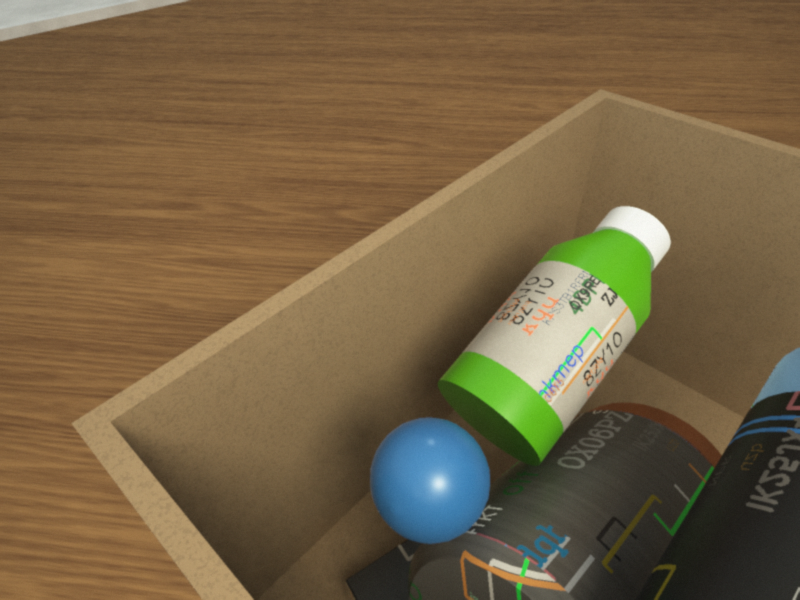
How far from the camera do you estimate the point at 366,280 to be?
0.22 metres

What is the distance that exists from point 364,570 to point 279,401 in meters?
0.11

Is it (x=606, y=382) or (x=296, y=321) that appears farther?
(x=606, y=382)

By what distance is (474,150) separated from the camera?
0.61m

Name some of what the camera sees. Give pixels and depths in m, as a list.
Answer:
- jar (576, 514): 0.186 m

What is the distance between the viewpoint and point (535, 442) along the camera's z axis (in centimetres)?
19.9

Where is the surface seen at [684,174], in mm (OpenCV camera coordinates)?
(151, -67, 299)

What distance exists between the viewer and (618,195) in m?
0.33

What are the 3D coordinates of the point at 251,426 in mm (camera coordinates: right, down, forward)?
(-56, 47, 210)

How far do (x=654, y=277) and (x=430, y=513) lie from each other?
9.57 inches

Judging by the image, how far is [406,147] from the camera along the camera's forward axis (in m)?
0.62

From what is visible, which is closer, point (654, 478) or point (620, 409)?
point (654, 478)

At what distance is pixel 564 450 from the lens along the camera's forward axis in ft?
0.73

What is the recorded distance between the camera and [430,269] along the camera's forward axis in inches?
9.99

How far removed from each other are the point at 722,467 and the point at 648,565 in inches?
1.93

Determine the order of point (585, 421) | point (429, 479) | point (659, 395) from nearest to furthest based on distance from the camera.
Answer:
point (429, 479)
point (585, 421)
point (659, 395)

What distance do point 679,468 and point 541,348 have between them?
75mm

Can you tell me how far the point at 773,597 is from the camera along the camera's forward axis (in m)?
0.11
